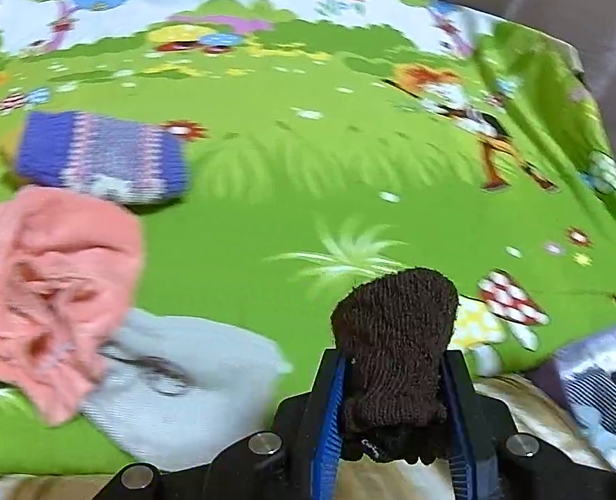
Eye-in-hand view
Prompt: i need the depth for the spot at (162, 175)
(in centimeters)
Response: 28.4 cm

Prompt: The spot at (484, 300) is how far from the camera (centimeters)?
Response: 30.3 cm

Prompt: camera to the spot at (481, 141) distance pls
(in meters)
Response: 0.453 m

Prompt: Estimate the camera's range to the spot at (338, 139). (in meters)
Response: 0.394 m

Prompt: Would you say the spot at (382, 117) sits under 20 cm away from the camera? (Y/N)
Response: N

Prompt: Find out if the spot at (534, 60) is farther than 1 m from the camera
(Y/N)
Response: N

